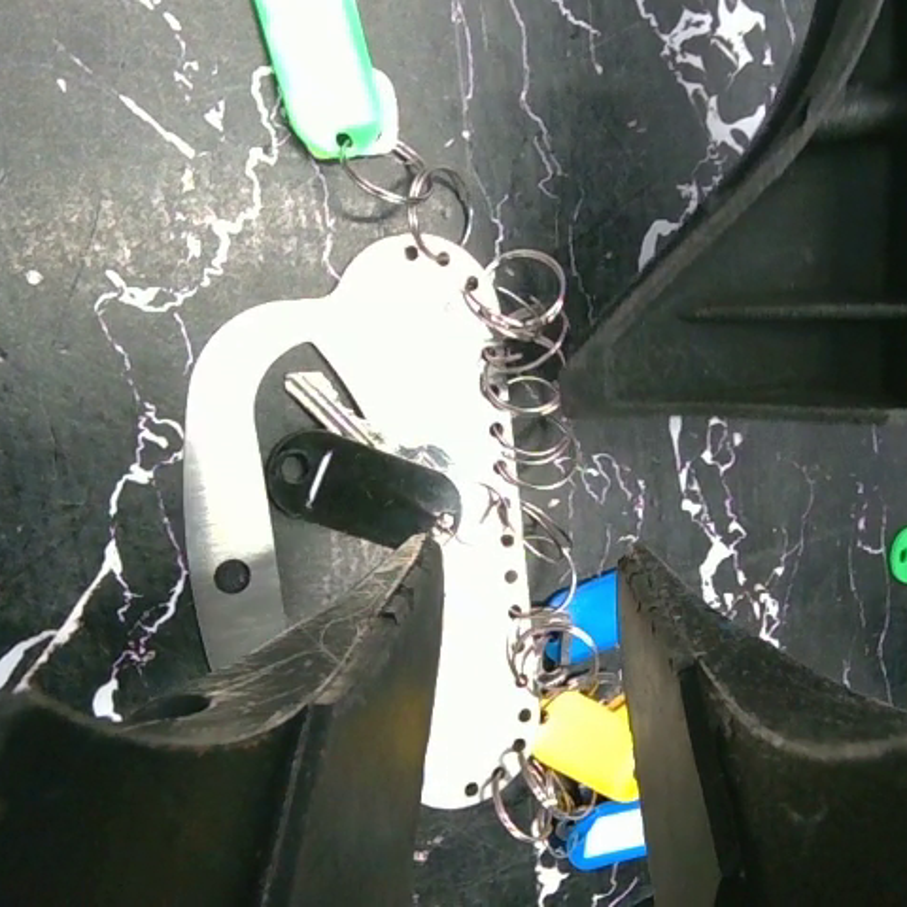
### i need the depth for the green tag @ (339, 80)
I need it in millimetres.
187 mm

### gripper to the green tag @ (339, 80): go left or go right?
left

